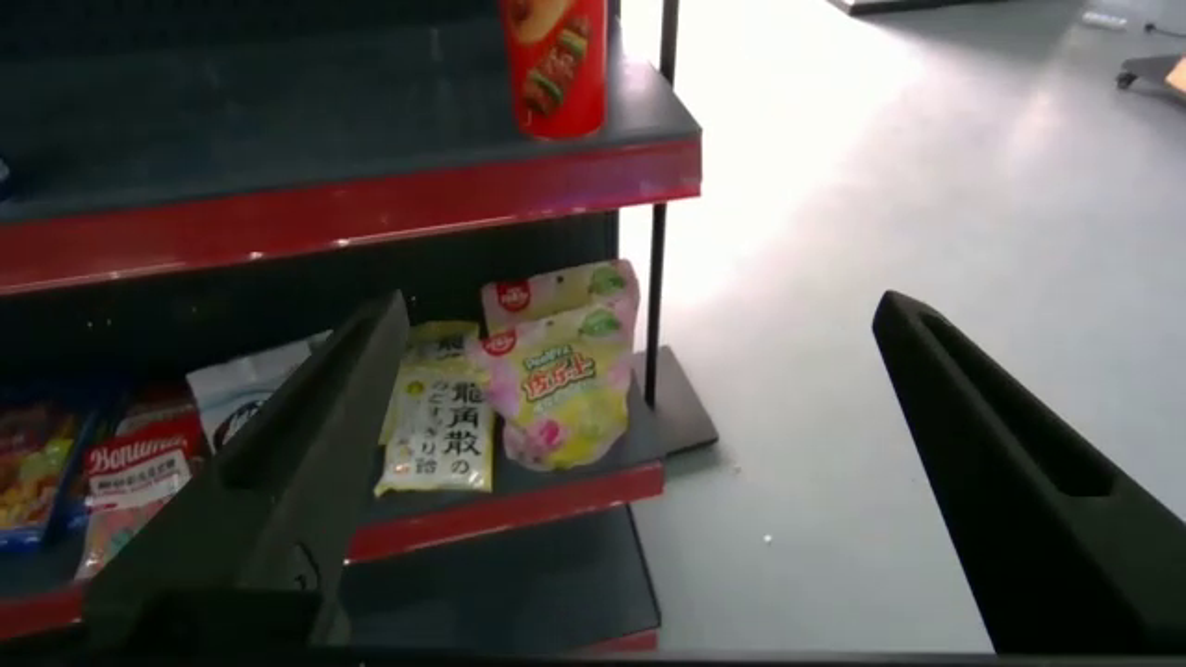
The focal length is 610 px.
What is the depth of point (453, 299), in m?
0.860
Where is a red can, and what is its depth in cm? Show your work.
Location: (566, 117)
Endpoints: (510, 69), (605, 69)
Size in the image = 605 − 510 = 95 px
Real size ≈ 6.1 cm
Distance from the camera = focal length × real size ÷ size in the image = 610 × 6.1 ÷ 95 = 39.2 cm
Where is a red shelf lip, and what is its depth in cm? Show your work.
Location: (71, 251)
Endpoints: (345, 182), (353, 245)
Size in the image = √((353 − 345)² + (245 − 182)²) = 64 px
Real size ≈ 3.9 cm
Distance from the camera = focal length × real size ÷ size in the image = 610 × 3.9 ÷ 64 = 37.2 cm
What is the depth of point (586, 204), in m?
0.423
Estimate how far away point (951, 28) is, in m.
2.895
